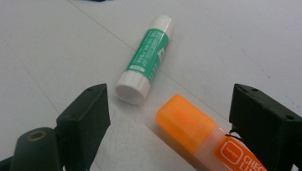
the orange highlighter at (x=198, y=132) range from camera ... 11.9cm
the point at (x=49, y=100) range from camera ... 15.3cm
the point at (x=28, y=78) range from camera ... 16.7cm
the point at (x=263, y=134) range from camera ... 7.4cm
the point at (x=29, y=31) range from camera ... 20.7cm
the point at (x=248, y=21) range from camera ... 23.0cm
